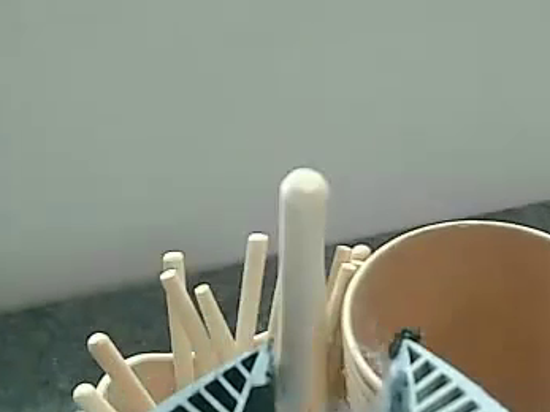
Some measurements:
I'd like the distance from the camera to the cups at pixel 490,322.
=> 22.3 cm.
ok so pixel 490,268 and pixel 317,138, which one is further away from the camera in this shot
=> Pixel 317,138.
Next: pixel 225,168 or pixel 72,46, which is closer to the camera?
=> Pixel 72,46.
distance camera pixel 24,18
=> 37.0 cm.
If I drew a straight line from the cups at pixel 490,322 to pixel 24,18, how long would it be?
=> 27.6 cm.
Tell me the distance between pixel 225,168 and pixel 317,138.
=> 6.1 cm.
Looking at this photo, what's the depth of pixel 454,154?
=> 48.8 cm.
Pixel 292,94 closer than 20 cm to the lens? Yes or no?
=> No.
